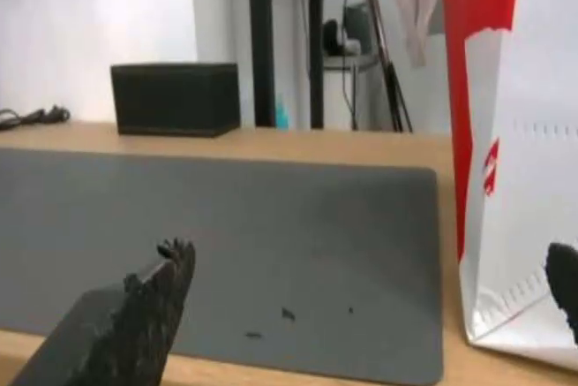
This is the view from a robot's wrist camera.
the black tissue box range from camera	78 centimeters
the black tissue box len	23 centimeters
